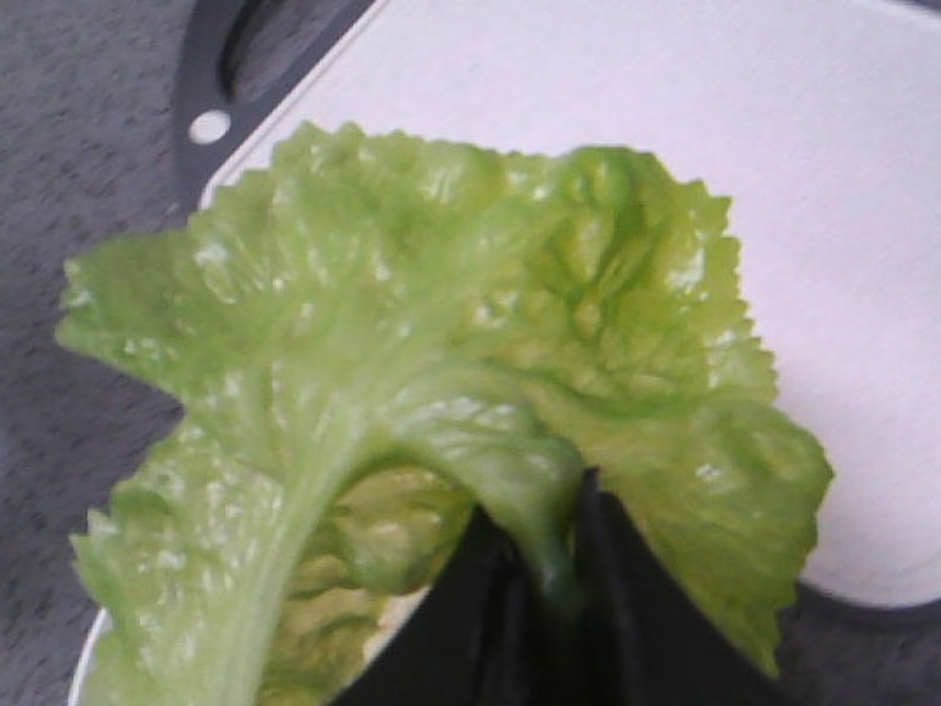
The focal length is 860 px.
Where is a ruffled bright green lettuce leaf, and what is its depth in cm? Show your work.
Position in the image: (401, 331)
Edge pixels: (152, 450), (809, 434)
Apparent size = √((809 − 152)² + (450 − 434)²) = 657 px
Physical size ≈ 10.7 cm
Depth = focal length × physical size ÷ apparent size = 860 × 10.7 ÷ 657 = 14.0 cm
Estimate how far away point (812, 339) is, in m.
0.293
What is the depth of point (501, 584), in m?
0.091
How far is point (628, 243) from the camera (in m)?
0.144
